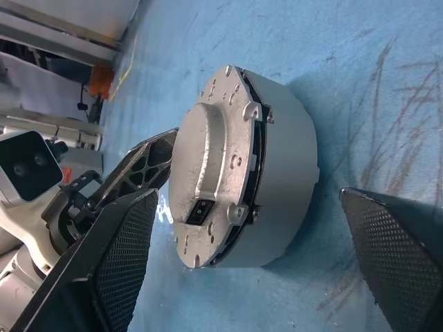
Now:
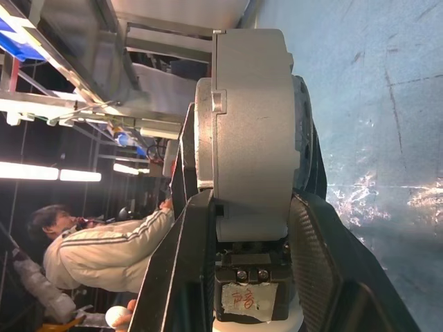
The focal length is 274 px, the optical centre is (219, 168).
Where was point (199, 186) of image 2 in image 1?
on the gripper
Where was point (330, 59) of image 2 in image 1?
[176, 70]
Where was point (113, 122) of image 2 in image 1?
out of view
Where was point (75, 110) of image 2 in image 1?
out of view
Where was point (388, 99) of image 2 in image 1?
hidden
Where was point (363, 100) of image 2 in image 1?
[187, 102]
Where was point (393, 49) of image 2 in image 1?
[203, 64]
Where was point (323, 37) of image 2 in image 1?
[174, 51]
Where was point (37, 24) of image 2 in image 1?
out of view
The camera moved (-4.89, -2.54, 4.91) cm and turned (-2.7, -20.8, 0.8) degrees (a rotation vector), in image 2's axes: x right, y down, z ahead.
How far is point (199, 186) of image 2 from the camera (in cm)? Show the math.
In image 1: it moves with the camera, so can't triangulate
Estimated depth ≈ 9.6 cm
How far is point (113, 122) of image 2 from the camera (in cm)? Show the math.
In image 1: out of view, so can't triangulate
Estimated depth ≈ 96.3 cm
